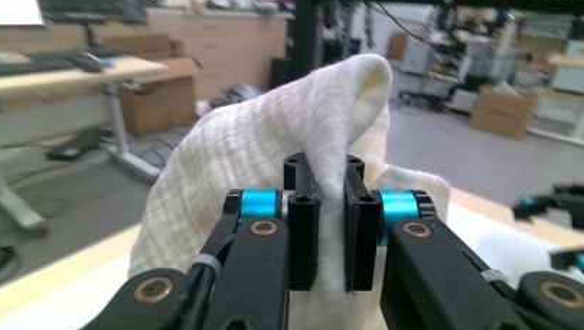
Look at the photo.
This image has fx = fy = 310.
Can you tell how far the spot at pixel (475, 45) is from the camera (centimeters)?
about 338.0 centimeters
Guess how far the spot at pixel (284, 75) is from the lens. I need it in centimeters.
about 327.3 centimeters
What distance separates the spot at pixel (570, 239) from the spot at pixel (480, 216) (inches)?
about 5.4 inches
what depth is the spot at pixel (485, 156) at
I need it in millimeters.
about 2378 millimeters
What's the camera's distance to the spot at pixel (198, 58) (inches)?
about 110.9 inches
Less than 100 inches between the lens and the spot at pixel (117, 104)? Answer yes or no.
yes
